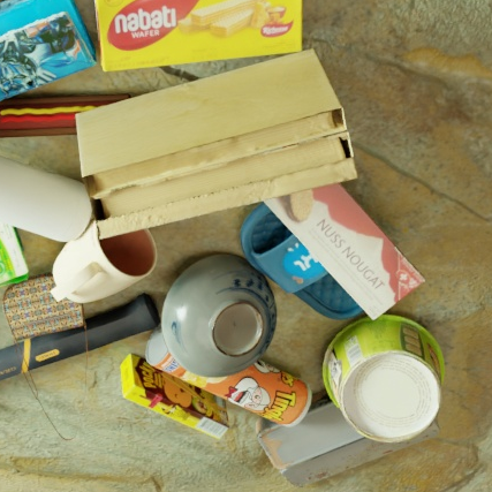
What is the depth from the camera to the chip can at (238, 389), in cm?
130.9
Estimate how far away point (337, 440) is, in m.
1.366
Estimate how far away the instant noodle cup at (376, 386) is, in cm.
127.5
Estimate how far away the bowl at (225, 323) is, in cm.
122.4
